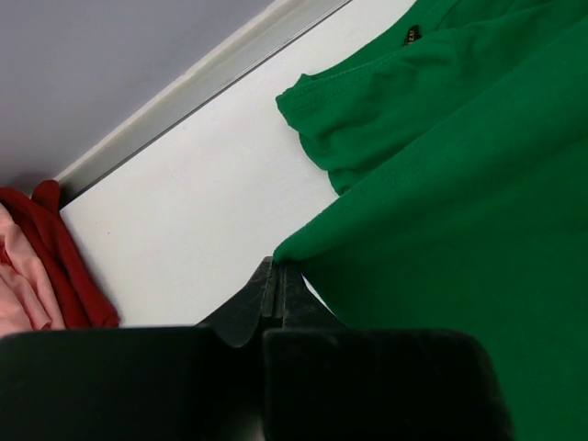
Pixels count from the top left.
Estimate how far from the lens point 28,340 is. 3.4 centimetres or so.
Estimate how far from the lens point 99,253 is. 32.5 centimetres or so.
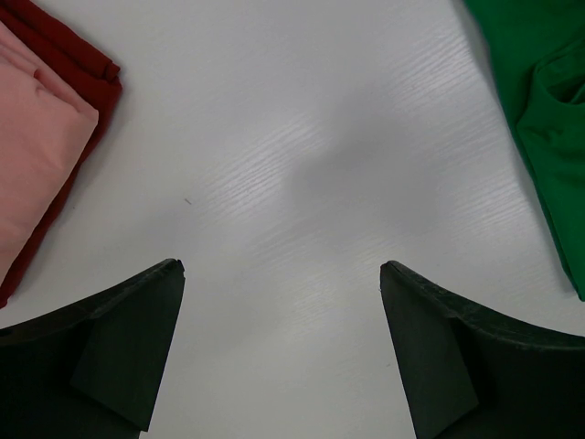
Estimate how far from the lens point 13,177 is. 25.7 centimetres or so.
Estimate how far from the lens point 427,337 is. 9.8 centimetres or so.
